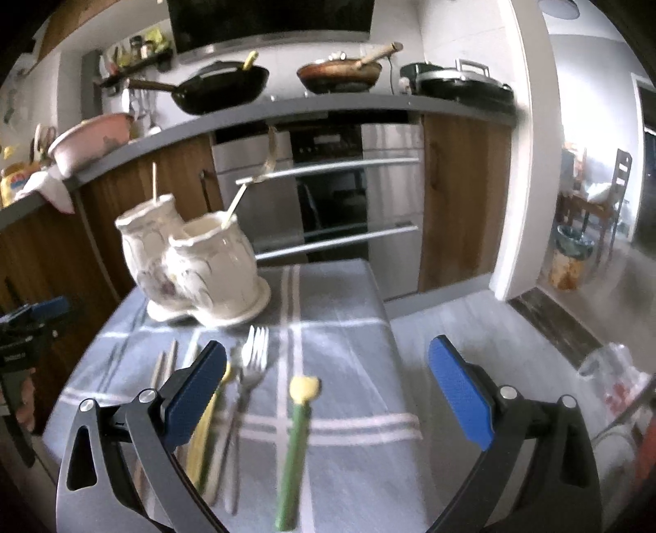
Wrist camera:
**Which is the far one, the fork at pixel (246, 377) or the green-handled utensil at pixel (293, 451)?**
The fork.

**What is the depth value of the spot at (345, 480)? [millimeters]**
About 126 millimeters.

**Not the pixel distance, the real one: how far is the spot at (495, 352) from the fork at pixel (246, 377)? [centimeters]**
About 87.6 centimeters.

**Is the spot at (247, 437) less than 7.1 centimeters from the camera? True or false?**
False.

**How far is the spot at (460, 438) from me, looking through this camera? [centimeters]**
About 51.5 centimeters.

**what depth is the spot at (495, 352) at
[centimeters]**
About 73.2 centimeters.

